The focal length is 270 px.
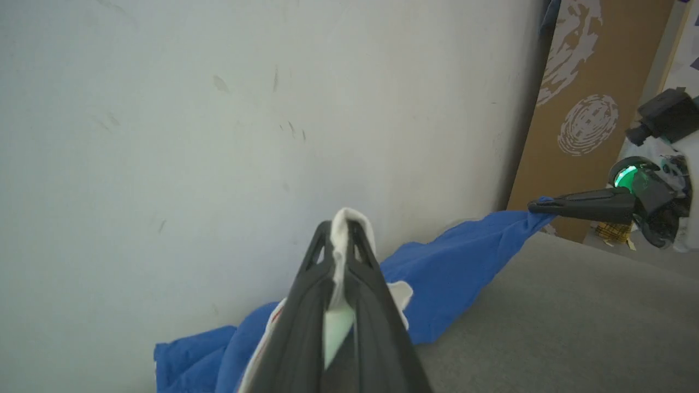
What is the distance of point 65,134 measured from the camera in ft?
0.67

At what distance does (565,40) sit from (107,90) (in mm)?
988

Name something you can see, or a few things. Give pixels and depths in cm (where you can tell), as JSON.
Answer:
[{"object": "white wall", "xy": [218, 137], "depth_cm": 28.1}, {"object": "garment", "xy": [458, 262]}, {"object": "brown cardboard panel", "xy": [590, 65], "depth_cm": 70.6}]

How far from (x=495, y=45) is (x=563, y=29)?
29.6cm

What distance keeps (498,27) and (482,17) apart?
77 millimetres

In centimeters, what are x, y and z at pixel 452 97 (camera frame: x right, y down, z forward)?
(20.9, -18.3, 54.0)

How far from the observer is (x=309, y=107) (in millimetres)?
342

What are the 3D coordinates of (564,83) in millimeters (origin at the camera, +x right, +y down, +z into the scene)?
(618, -301, 750)

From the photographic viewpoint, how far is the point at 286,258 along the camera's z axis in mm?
383

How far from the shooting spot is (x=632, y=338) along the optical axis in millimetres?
267

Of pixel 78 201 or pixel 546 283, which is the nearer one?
pixel 78 201

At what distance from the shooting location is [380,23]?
0.38m

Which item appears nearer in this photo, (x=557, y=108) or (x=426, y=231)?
(x=426, y=231)

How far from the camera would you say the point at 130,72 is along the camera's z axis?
0.725ft

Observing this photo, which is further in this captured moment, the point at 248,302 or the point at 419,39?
the point at 419,39

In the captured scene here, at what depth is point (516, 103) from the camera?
758mm

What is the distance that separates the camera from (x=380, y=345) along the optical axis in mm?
57

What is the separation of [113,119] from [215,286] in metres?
0.21
